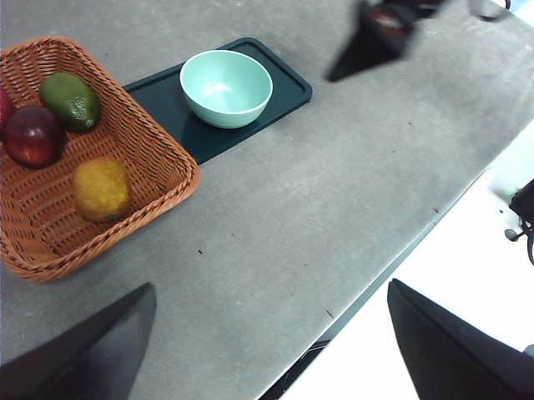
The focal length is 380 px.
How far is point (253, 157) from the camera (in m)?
0.512
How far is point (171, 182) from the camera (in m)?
0.428
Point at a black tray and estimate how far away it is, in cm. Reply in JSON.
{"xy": [284, 79], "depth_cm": 60.3}
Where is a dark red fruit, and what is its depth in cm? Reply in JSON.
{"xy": [33, 137], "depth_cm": 39.6}
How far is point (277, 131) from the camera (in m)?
0.547
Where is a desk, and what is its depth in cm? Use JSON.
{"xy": [317, 217], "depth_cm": 47.8}
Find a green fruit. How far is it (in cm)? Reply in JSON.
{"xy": [70, 100], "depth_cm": 43.0}
